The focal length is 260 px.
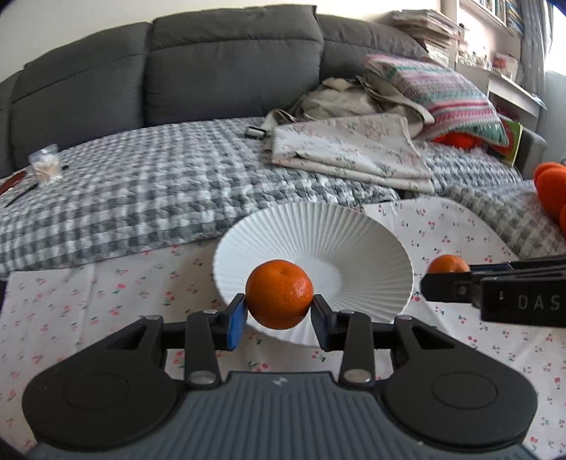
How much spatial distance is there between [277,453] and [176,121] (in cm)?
83.3

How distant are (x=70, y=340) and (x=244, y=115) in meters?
0.725

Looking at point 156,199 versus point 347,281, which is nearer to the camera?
point 347,281

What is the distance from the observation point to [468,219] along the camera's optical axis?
1.162 ft

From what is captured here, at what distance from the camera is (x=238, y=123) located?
68.9cm

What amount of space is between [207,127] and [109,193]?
0.397 m

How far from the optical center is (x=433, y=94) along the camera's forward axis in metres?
0.509

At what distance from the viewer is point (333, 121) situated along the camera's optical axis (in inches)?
21.18

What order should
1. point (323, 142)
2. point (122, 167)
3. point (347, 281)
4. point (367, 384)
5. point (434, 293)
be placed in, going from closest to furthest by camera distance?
point (367, 384) < point (434, 293) < point (347, 281) < point (122, 167) < point (323, 142)

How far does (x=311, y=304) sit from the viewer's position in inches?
5.37

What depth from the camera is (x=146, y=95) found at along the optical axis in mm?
672

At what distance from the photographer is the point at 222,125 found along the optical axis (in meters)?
0.668

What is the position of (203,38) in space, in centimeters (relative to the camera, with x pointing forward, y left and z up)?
(63.6, 24.1, 63.2)

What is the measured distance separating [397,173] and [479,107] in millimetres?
404

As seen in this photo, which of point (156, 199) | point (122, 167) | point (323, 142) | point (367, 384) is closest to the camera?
point (367, 384)

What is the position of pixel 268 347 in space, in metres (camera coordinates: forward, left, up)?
(0.233, 0.010, -0.103)

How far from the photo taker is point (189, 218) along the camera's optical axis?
0.341 metres

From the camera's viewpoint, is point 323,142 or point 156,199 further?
point 323,142

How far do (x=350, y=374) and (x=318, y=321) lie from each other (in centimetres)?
5.5

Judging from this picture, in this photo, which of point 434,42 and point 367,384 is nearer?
point 367,384

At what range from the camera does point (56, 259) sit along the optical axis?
0.287 meters

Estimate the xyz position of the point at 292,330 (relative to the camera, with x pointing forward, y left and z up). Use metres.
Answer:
(0.214, -0.011, -0.078)

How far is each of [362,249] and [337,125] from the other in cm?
34.6
